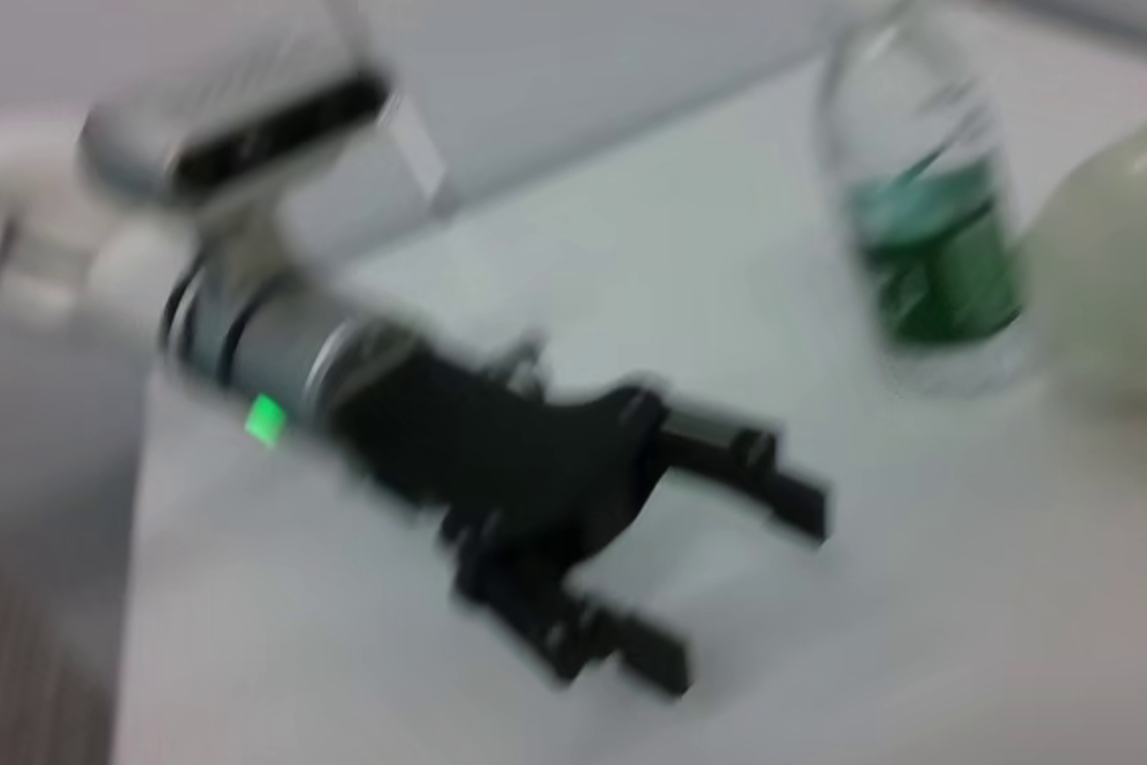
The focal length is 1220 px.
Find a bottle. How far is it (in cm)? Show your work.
Location: (907, 136)
Endpoints: (831, 189), (997, 148)
Span in the image = √((997 - 831)² + (189 - 148)²) = 171 px
Physical span ≈ 6.0 cm
Distance = focal length × physical span / span in the image = 1220 × 6.0 / 171 = 42.8 cm
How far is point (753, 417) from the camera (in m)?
0.52
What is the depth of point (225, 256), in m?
0.41
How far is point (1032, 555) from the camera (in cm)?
40.6
